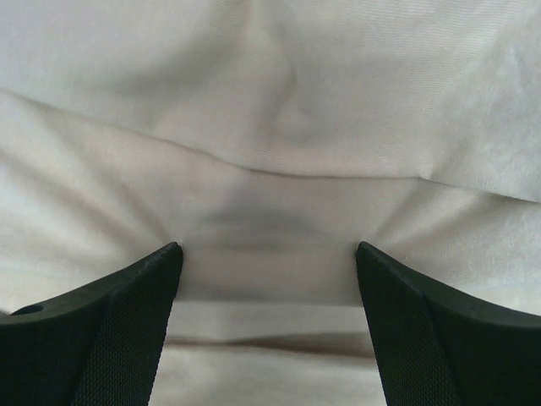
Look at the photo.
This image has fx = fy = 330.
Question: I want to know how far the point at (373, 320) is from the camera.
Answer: ~0.122 m

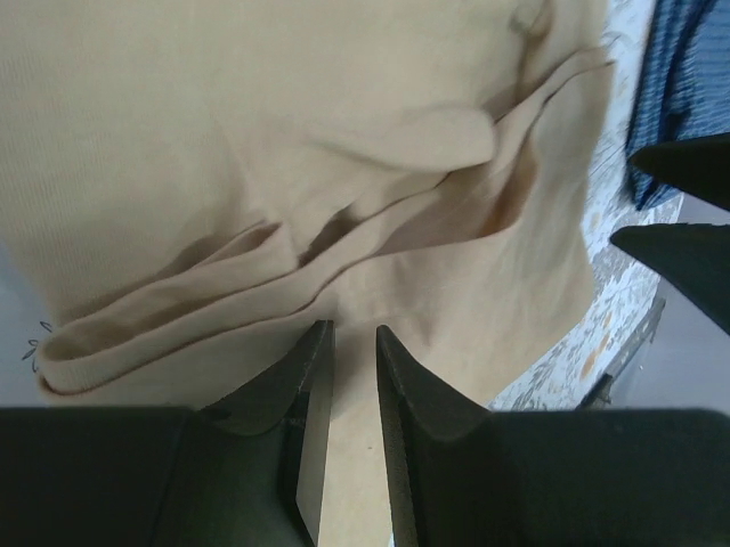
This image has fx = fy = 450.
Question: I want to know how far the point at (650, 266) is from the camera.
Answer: ~0.195 m

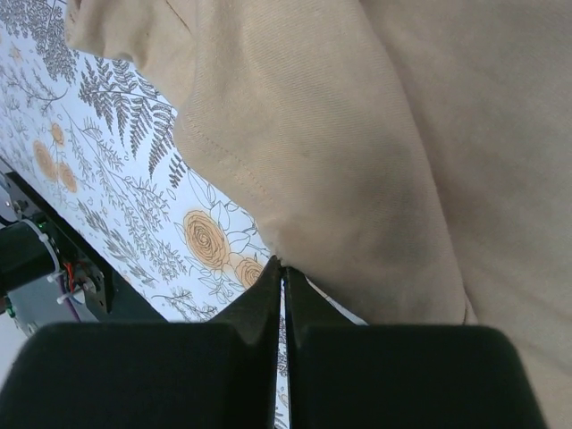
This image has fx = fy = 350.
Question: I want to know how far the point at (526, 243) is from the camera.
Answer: ~0.108 m

